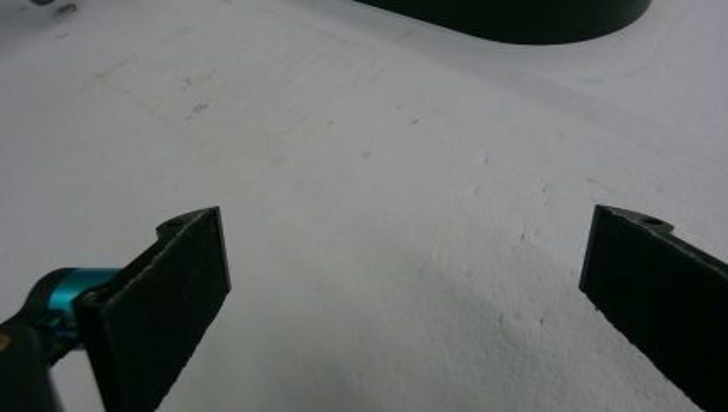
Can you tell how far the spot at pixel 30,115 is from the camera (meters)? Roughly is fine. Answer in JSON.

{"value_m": 0.23}

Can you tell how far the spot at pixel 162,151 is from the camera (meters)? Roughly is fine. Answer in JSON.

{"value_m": 0.20}

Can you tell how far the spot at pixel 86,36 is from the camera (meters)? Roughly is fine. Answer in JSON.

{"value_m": 0.29}

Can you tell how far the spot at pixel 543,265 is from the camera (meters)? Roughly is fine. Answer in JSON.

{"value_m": 0.14}

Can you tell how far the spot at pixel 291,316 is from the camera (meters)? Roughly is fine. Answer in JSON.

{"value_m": 0.14}

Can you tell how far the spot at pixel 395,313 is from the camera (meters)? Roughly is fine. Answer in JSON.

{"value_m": 0.13}

